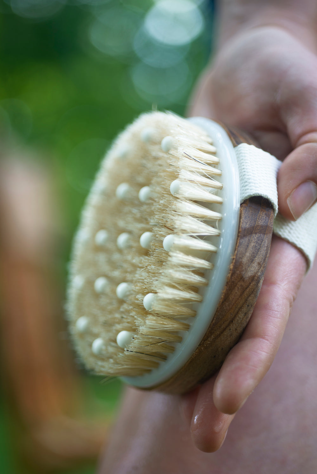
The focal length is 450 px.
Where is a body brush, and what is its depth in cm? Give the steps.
Position in the image: (168, 252)
Edges: (139, 387), (198, 118)
Apparent size = √((198 − 139)² + (387 − 118)²) = 275 px
Actual size ≈ 12.5 cm
Depth = focal length × actual size ÷ apparent size = 450 × 12.5 ÷ 275 = 20.5 cm
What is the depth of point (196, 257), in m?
0.192
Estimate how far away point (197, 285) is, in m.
0.188
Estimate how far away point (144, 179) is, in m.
0.237
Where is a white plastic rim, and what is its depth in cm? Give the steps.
Position in the image: (217, 261)
Edges: (159, 384), (227, 134)
Apparent size = √((227 − 159)² + (384 − 134)²) = 259 px
Actual size ≈ 10.9 cm
Depth = focal length × actual size ÷ apparent size = 450 × 10.9 ÷ 259 = 18.9 cm
